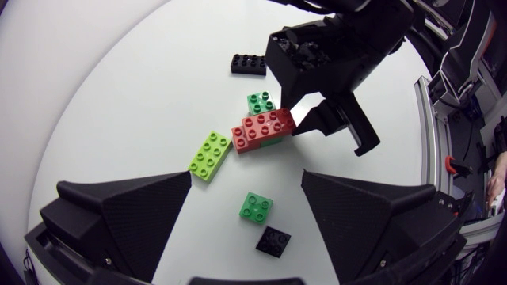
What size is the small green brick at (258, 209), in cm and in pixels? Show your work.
True span: about 3.1 cm
Endpoints: (243, 203), (268, 213)
Span in pixels = sqrt((268 - 243)^2 + (213 - 203)^2) = 27 px
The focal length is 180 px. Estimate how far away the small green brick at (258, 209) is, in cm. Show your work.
Distance from the camera = focal length * true span / span in pixels = 180 * 3.1 / 27 = 20.7 cm
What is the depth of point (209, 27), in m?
0.400
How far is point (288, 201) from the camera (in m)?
0.213
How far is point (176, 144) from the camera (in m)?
0.260
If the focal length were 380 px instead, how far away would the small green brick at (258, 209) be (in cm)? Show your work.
Distance from the camera = focal length * true span / span in pixels = 380 * 3.1 / 27 = 43.6 cm
